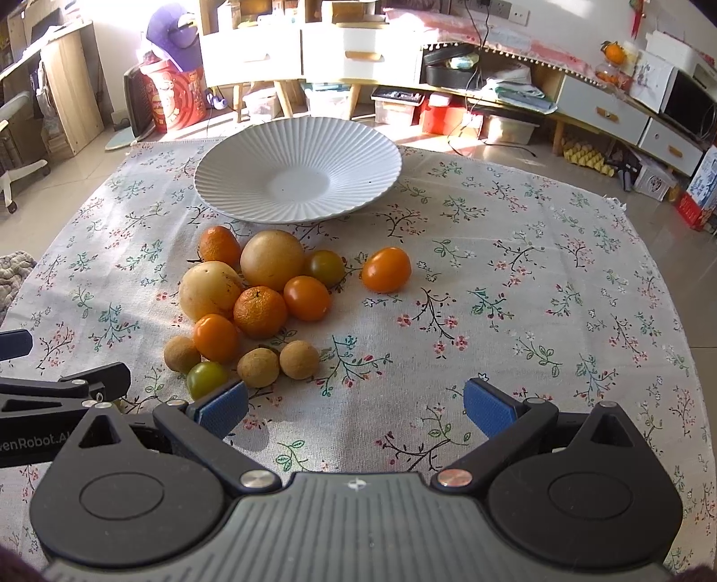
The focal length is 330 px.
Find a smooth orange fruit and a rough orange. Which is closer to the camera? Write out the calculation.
Smooth orange fruit: at (260, 308), depth ≈ 21.6 cm
Rough orange: at (218, 243), depth ≈ 24.6 cm
Compare the depths: 21.6 < 24.6
Closer to the camera: smooth orange fruit
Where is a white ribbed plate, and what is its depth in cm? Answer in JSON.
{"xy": [300, 168], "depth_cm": 35.2}
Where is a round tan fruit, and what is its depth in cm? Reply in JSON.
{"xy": [272, 257], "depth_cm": 23.7}
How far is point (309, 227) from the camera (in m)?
0.296
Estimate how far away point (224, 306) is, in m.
0.221
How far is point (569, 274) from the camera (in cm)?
28.0
